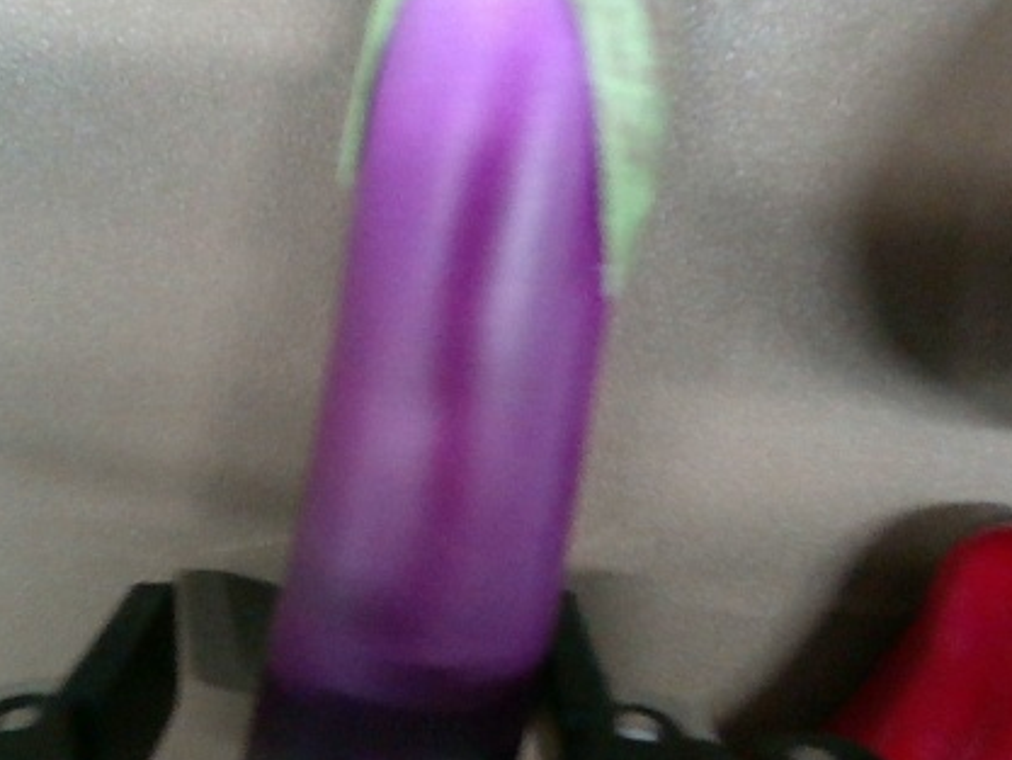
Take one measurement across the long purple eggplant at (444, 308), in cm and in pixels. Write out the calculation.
Actual span ≈ 3.2 cm
Opposite edges: (344, 290), (599, 336)
Span in pixels = sqrt((599 - 344)^2 + (336 - 290)^2) = 259 px
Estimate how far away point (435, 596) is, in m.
0.116
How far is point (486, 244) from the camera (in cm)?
10.6
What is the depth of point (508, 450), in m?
0.112
